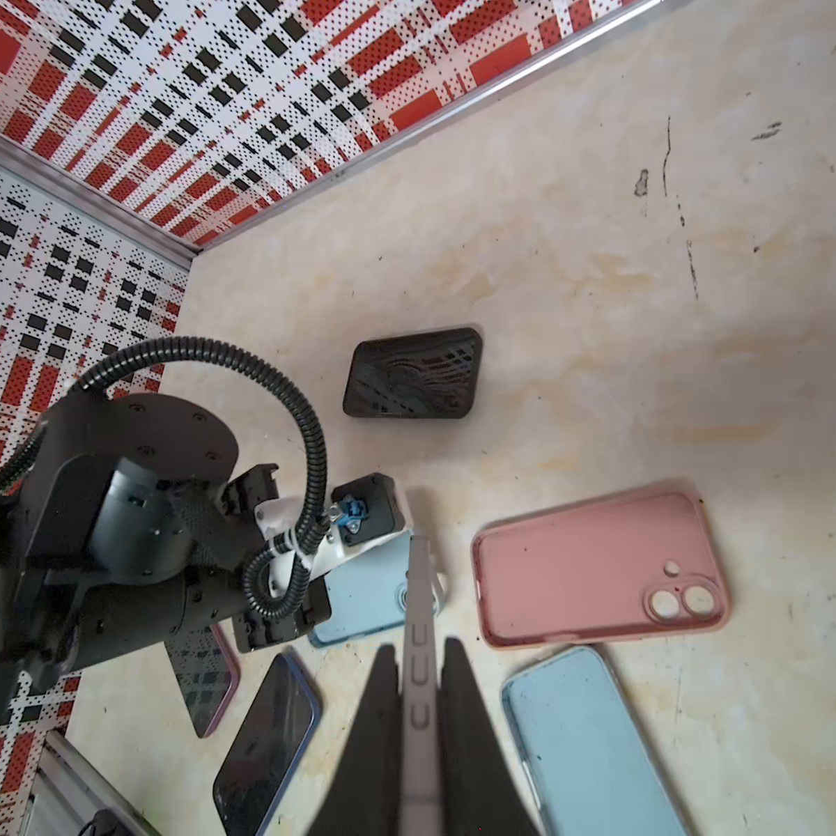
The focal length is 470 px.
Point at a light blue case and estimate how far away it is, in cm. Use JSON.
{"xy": [600, 791], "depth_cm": 25.9}
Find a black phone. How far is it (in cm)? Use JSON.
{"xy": [410, 375], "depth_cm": 42.2}
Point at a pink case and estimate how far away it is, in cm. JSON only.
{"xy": [582, 570], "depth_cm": 29.6}
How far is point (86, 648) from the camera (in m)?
0.20
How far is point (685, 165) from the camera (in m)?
0.33
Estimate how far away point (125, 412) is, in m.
0.20
